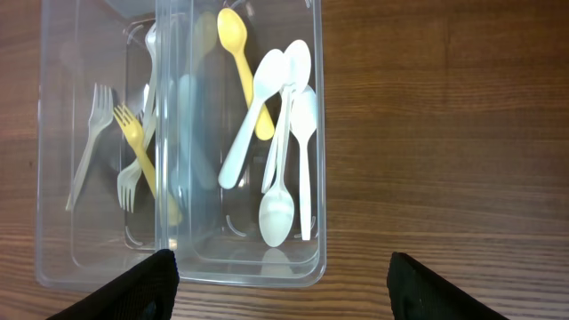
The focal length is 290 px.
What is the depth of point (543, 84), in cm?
27.3
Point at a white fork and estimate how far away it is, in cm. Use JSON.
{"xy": [101, 109], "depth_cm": 37.4}
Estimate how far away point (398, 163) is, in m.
0.294
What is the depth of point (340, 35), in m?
0.318
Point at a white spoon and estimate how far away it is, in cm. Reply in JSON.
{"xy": [271, 75], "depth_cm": 30.5}
